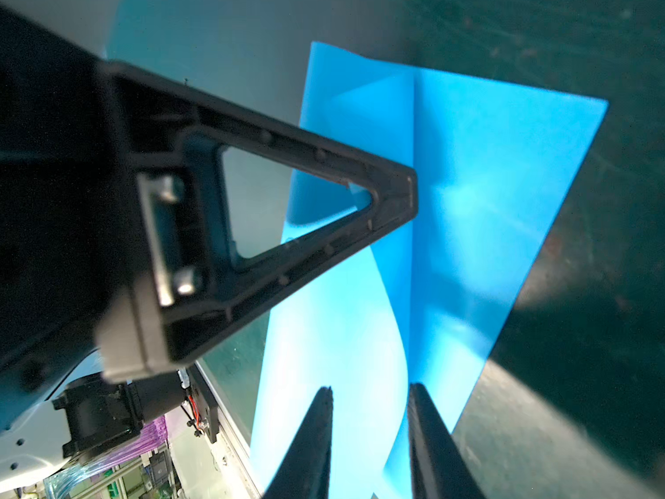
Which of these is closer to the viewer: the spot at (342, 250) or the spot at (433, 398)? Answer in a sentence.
Of the spot at (342, 250) and the spot at (433, 398), the one in front from the camera's view is the spot at (342, 250).

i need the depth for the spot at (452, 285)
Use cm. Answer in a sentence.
From the viewpoint of this photo, the spot at (452, 285) is 10.2 cm away.

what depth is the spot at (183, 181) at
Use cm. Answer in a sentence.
In this image, the depth of the spot at (183, 181) is roughly 7.2 cm.

